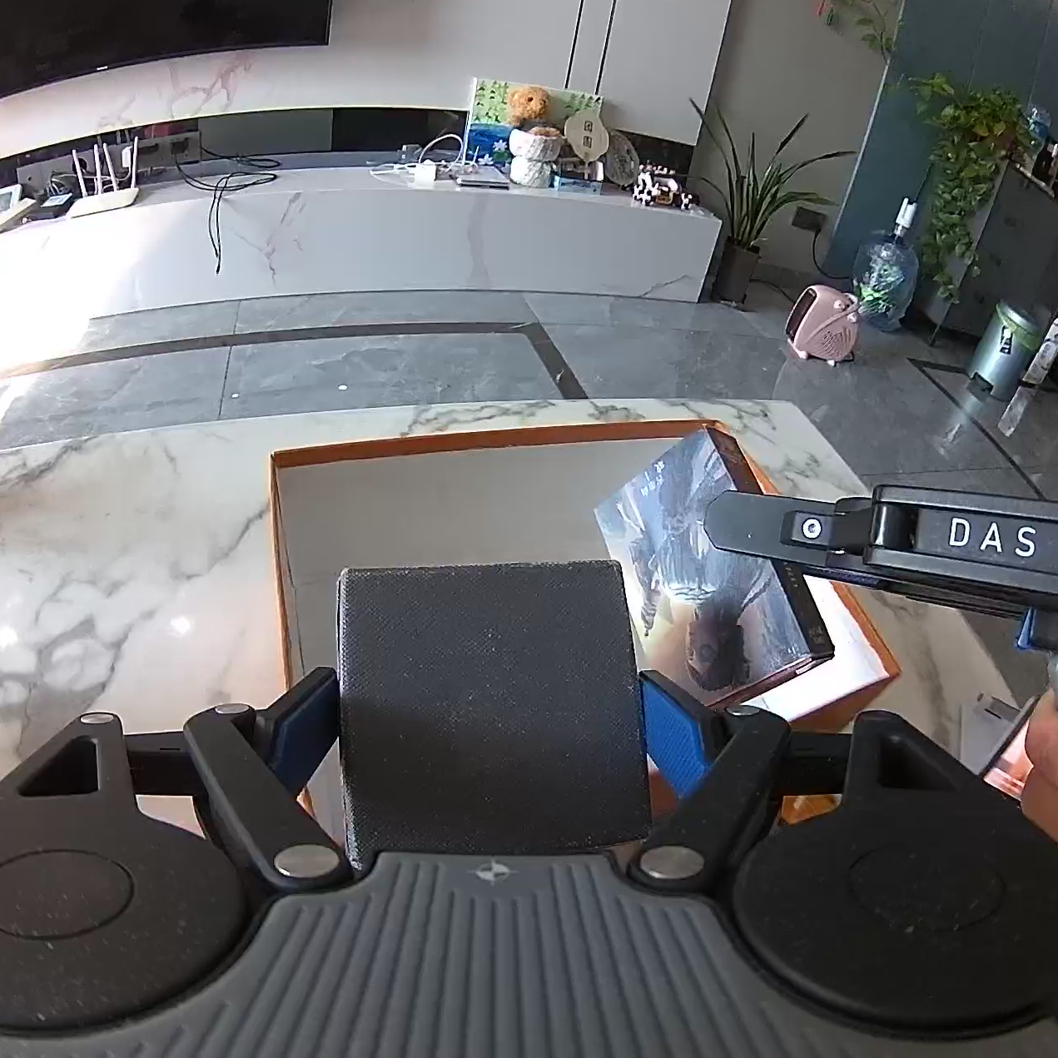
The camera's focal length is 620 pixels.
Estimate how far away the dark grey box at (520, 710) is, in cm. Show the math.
Actual size ≈ 6.3 cm
Endpoints: (341, 722), (641, 703)
Size in the image = sqrt((641 - 341)^2 + (722 - 703)^2) = 301 px
Depth = focal length * actual size / size in the image = 620 * 6.3 / 301 = 13.0 cm
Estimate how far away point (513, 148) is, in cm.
153.0
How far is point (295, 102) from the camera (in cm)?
135.3
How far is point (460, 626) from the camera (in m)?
0.131
